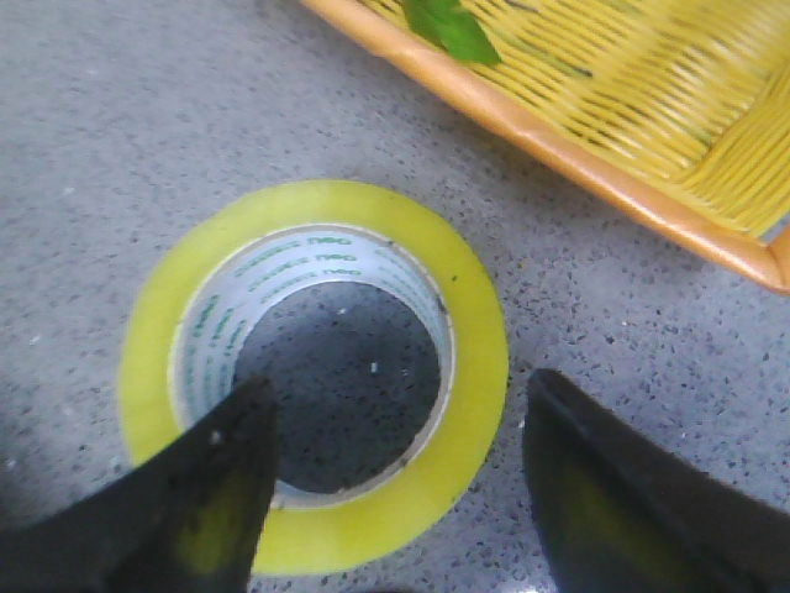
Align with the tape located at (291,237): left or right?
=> Left.
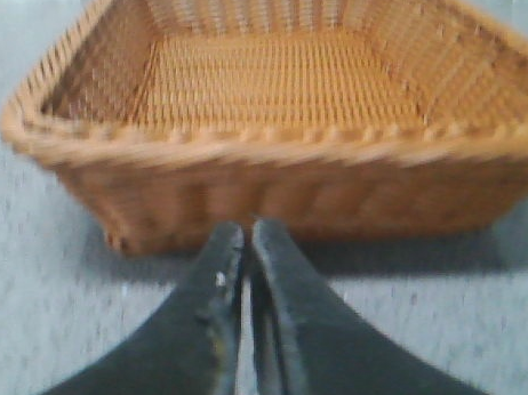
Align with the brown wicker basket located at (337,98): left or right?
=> Right.
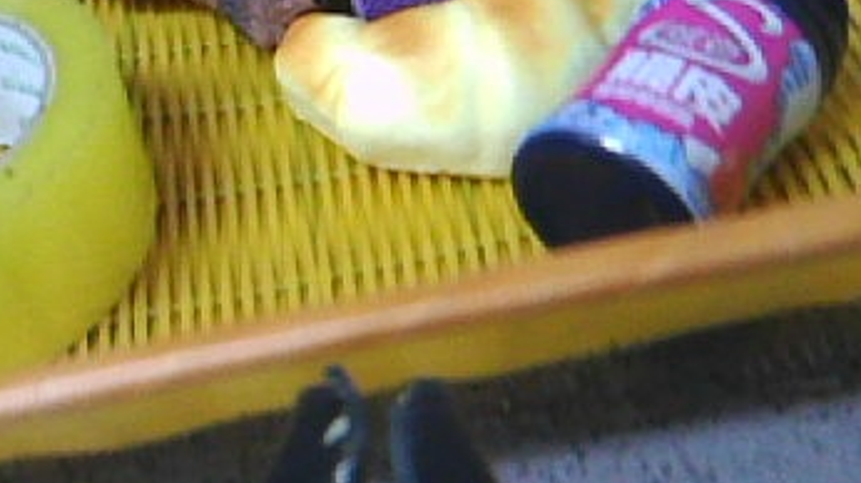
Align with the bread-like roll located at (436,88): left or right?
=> Right.
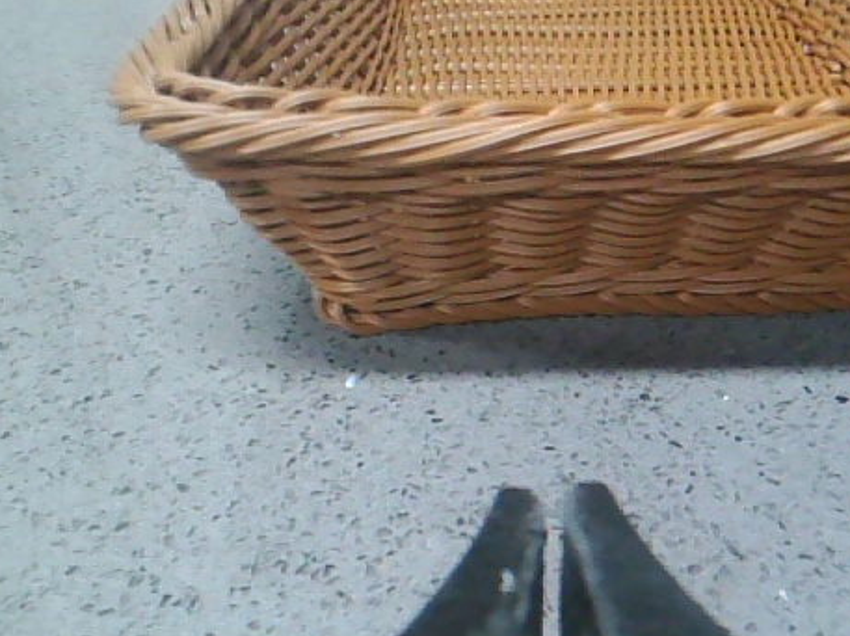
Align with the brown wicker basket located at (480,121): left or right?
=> Left.
